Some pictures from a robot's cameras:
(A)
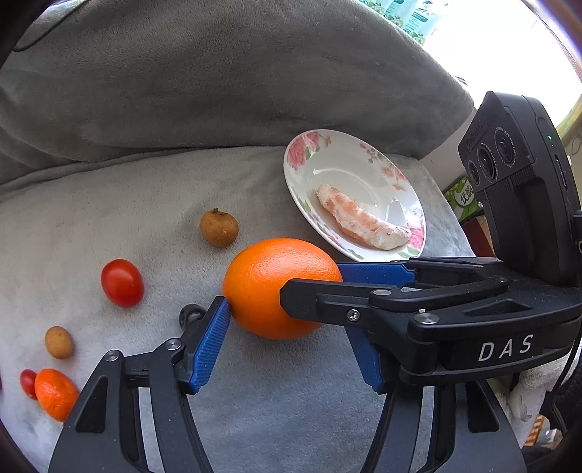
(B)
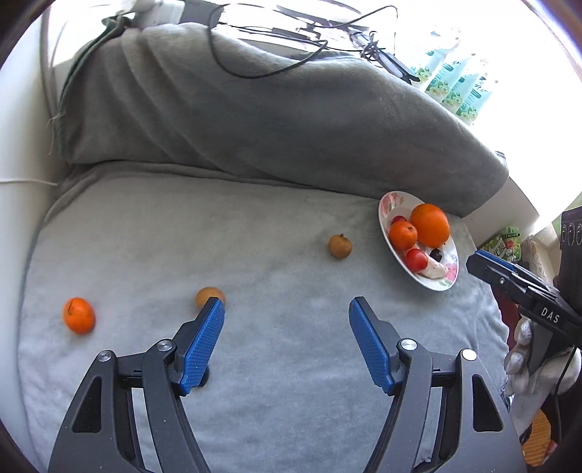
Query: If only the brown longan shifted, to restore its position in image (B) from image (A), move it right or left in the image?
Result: right
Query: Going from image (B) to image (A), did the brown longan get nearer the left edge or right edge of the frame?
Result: left edge
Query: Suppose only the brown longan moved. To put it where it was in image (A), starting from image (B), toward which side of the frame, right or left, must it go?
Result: left
